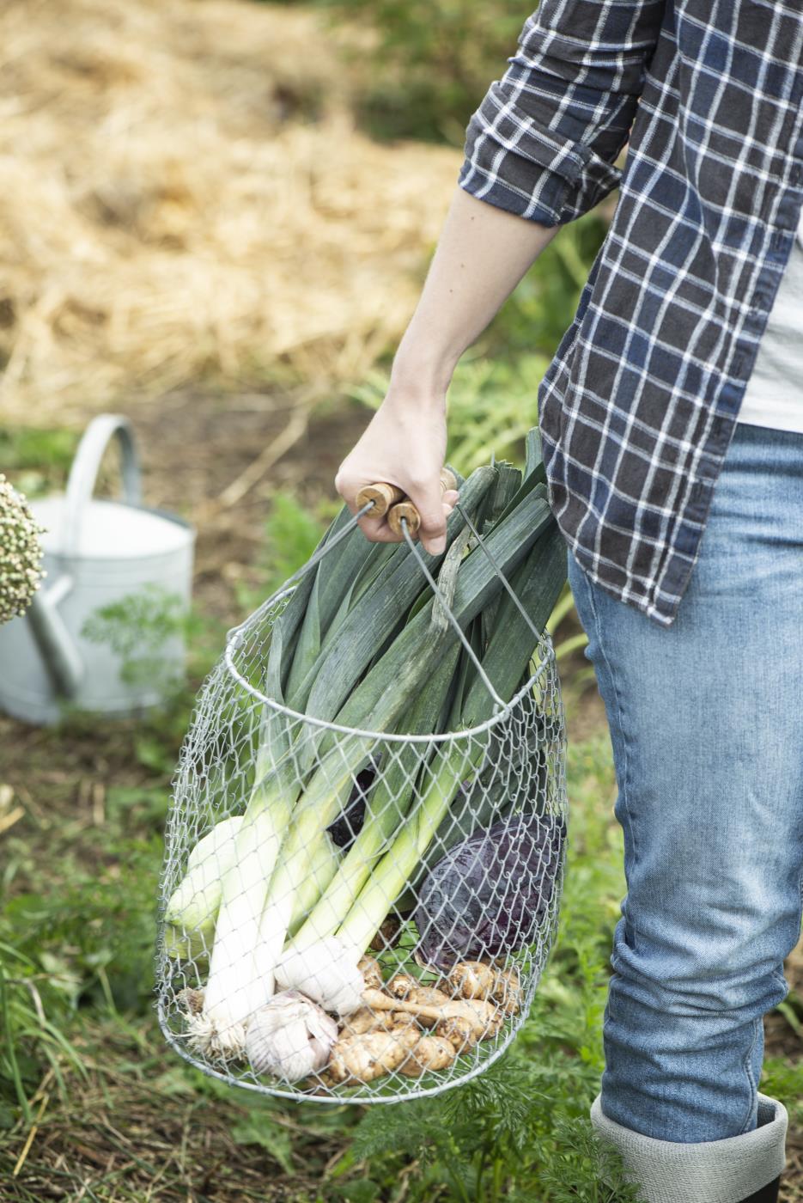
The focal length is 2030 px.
Input: What does the wire mesh basket measure across in m?
Output: approximately 0.30 meters
Input: How long is the wire mesh basket from one end to the other in m?
Output: approximately 0.46 meters
Input: The red cabbage: how long in m?
Output: approximately 0.15 meters
Input: Could you estimate how far the wire mesh basket is from the camera in m?
Output: approximately 1.56 meters
